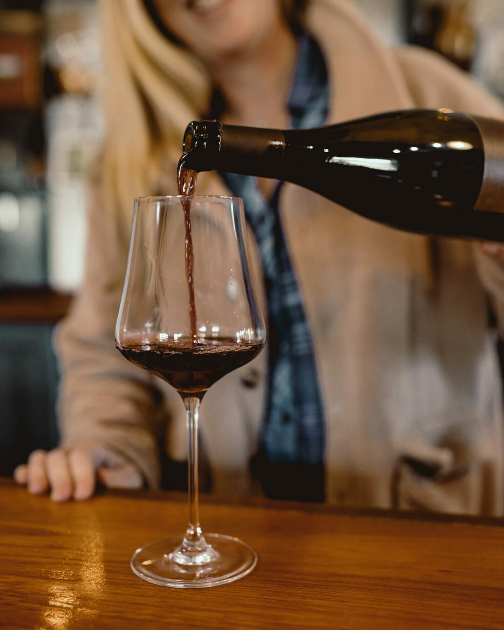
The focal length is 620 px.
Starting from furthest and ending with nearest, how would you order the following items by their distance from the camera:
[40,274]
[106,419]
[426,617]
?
1. [40,274]
2. [106,419]
3. [426,617]

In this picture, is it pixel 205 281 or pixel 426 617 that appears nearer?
pixel 426 617

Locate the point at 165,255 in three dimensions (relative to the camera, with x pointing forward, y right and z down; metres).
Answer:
(0.52, -0.07, -0.05)

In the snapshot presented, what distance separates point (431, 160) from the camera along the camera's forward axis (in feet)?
2.11

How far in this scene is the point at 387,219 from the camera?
2.40ft

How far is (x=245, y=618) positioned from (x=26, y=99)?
8.45ft

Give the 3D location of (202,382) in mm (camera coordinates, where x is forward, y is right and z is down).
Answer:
(526, -42, 58)

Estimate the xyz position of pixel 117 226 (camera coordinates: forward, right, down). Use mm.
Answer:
(1101, -240, -158)

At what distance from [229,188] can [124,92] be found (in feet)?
0.87

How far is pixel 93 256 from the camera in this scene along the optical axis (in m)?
1.11

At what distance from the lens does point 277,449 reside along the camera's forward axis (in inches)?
39.8

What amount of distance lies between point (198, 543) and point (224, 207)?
282 millimetres

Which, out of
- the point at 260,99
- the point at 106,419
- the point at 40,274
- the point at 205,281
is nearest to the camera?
the point at 205,281

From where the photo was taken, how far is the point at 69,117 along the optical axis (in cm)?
260

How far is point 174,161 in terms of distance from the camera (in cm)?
107

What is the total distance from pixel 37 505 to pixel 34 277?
2206 mm

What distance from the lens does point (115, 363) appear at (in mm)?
1025

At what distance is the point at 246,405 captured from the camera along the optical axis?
996mm

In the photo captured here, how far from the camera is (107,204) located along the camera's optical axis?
1.10 m

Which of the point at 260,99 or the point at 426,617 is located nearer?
the point at 426,617

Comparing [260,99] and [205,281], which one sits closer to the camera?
[205,281]

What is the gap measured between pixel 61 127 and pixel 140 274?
2.34 m

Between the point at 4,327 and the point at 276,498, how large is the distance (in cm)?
138
